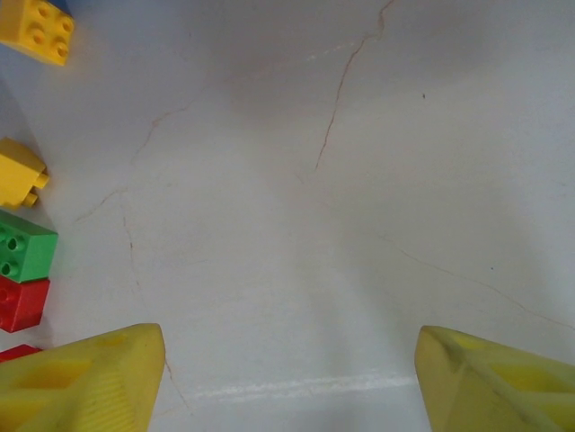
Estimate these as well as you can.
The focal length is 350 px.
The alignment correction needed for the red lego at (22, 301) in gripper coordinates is 0.166 m left and 0.073 m down.
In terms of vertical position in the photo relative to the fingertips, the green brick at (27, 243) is further up.
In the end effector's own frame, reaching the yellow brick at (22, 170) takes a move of 0.165 m left, 0.001 m up and 0.134 m forward.
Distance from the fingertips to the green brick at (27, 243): 0.199 m.
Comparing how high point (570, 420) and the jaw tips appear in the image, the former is lower.
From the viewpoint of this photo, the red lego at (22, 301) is 0.218 m away.
